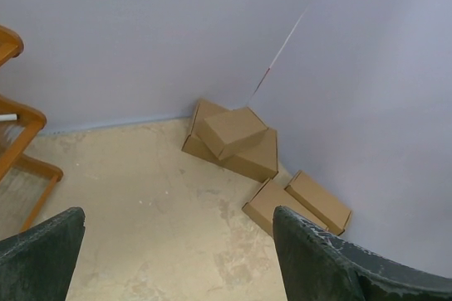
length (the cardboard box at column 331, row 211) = 19 cm
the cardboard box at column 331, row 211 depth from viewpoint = 86 cm
